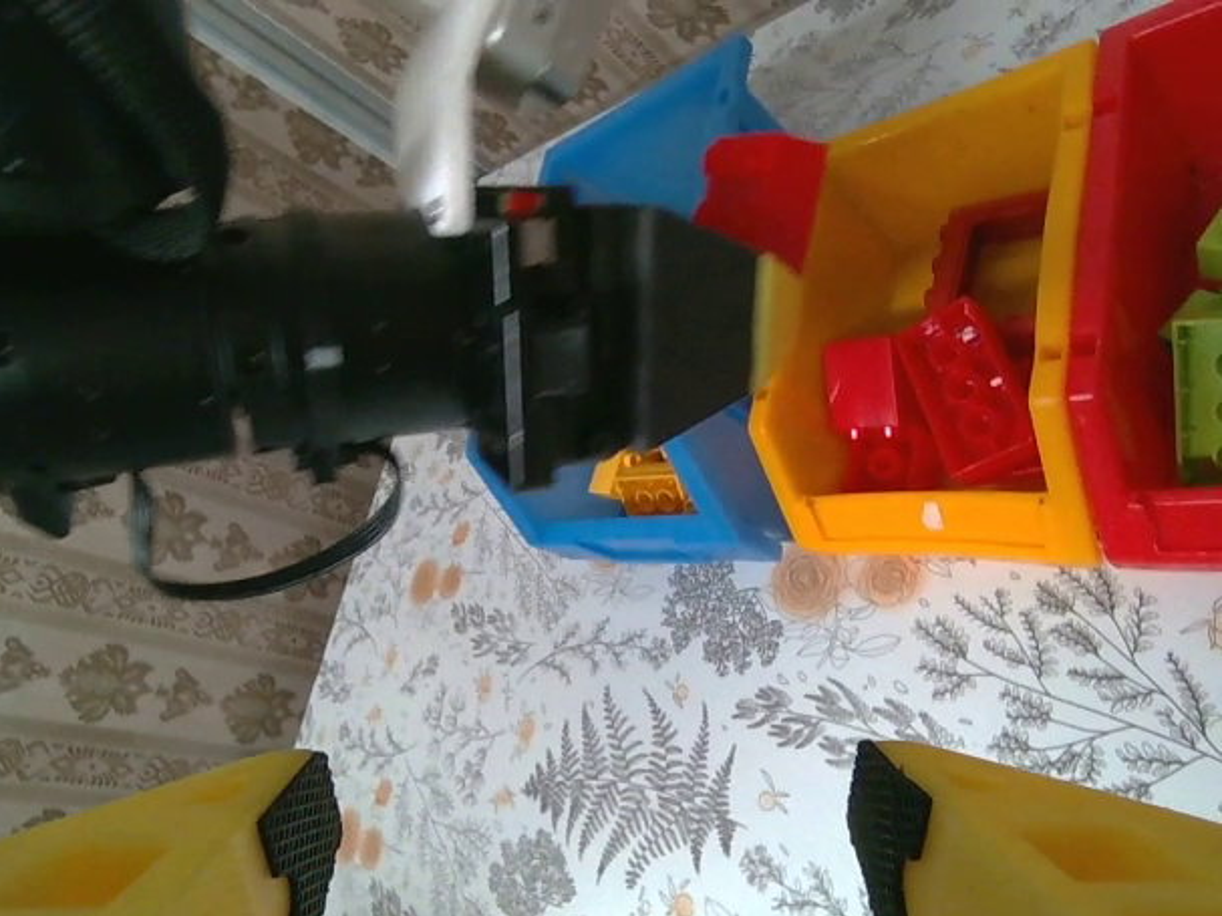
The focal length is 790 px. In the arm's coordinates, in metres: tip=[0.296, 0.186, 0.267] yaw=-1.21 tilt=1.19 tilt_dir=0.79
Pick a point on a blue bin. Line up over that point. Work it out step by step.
Blue bin: at (741, 494)
Going straight down, the gripper lands at: (1188, 891)
Gap right in the picture: about -0.098 m
Gap up in the picture: about 0.163 m
Picture right, in the arm's axes = (cos(yaw), sin(yaw)) = (cos(-1.21), sin(-1.21)) = (0.353, -0.936)
Picture up, in the arm's axes = (-sin(yaw), cos(yaw)) = (0.936, 0.353)
Move = gap right * picture right + gap up * picture up = -0.098 * (0.353, -0.936) + 0.163 * (0.936, 0.353) = (0.118, 0.149) m
Goal = tip + move = (0.296, 0.186) + (0.118, 0.149) = (0.414, 0.335) m
Distance to move = sqrt(0.118^2 + 0.149^2) = 0.190 m
Lined up before the move (within 0.02 m)? 0.190 >= 0.02, so no
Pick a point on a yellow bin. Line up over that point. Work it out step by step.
Yellow bin: at (1005, 139)
Going straight down, the gripper lands at: (1188, 891)
Gap right in the picture: about 0.050 m (measured in the arm's xy plane; from this camera angle, the point appears left of the landing spot)
Gap up in the picture: about 0.261 m
Picture right, in the arm's axes = (cos(yaw), sin(yaw)) = (cos(-1.21), sin(-1.21)) = (0.353, -0.936)
Picture up, in the arm's axes = (-sin(yaw), cos(yaw)) = (0.936, 0.353)
Move = gap right * picture right + gap up * picture up = 0.050 * (0.353, -0.936) + 0.261 * (0.936, 0.353) = (0.262, 0.045) m
Goal = tip + move = (0.296, 0.186) + (0.262, 0.045) = (0.558, 0.231) m
Distance to move = sqrt(0.262^2 + 0.045^2) = 0.266 m
Lined up before the move (within 0.02 m)? 0.266 >= 0.02, so no
